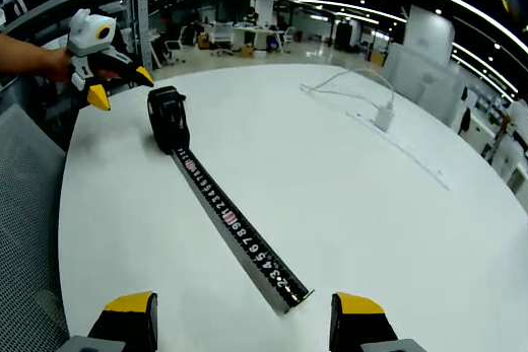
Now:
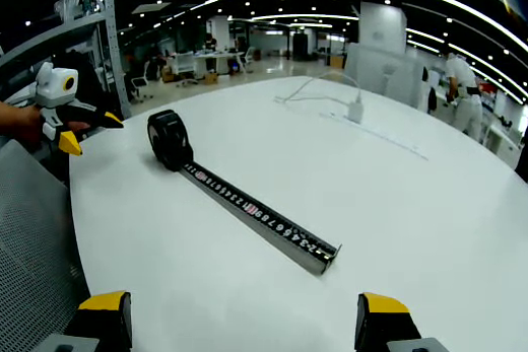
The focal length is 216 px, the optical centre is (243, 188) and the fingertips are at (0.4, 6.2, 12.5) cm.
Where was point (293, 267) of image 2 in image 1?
[259, 297]
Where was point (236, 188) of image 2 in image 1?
[220, 188]
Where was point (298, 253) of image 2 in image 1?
[265, 284]
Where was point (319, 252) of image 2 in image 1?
[288, 289]
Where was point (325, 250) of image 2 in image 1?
[295, 290]
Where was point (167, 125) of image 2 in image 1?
[163, 104]
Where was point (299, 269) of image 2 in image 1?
[263, 301]
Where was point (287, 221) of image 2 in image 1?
[264, 243]
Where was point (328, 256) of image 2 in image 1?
[297, 297]
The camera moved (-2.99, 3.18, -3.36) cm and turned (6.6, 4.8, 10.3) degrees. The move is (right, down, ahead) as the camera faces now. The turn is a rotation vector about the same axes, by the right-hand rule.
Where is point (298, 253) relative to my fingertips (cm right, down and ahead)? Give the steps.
In image 1: (265, 284)
Lens distortion: small
With the camera's turn undone = (265, 284) rotated by (-6.6, -4.8, -10.3) degrees = (268, 310)
Disparity in y = 310 − 253 = 57 px
Pixels from centre = 310 − 188 = 122 px
Depth = (focal length × move down − pixels from centre × move ahead) ÷ disparity = (216 × 3.18 − 122 × (-3.36)) ÷ 57 = (686.88 − (-409.92)) ÷ 57 = 1096.8 ÷ 57 = 19.2 cm
Right of the camera ≈ 5.1 cm
Down from the camera ≈ 6.2 cm
From the fingertips = (right, down, depth) − fingertips = (5.1, 6.2, 19.2) − (0.4, 6.2, 12.5) = (4.7, 0.0, 6.7) cm
Would the fingertips close on that exact spot? no
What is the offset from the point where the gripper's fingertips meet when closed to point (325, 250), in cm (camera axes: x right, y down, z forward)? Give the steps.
In image 1: (295, 290)
Lens distortion: large, but it mostly cancels out here
With the camera's turn undone = (295, 290) rotated by (-6.6, -4.8, -10.3) degrees = (299, 310)
Disparity in y = 310 − 250 = 60 px
Pixels from centre = 310 − 188 = 122 px
Depth = (focal length × move down − pixels from centre × move ahead) ÷ disparity = (216 × 3.18 − 122 × (-3.36)) ÷ 60 = (686.88 − (-409.92)) ÷ 60 = 1096.8 ÷ 60 = 18.3 cm
Right of the camera ≈ 7.5 cm
Down from the camera ≈ 5.8 cm
From the fingertips = (right, down, depth) − fingertips = (7.5, 5.8, 18.3) − (0.4, 6.2, 12.5) = (7.1, -0.4, 5.8) cm
Would the fingertips close on that exact spot? no
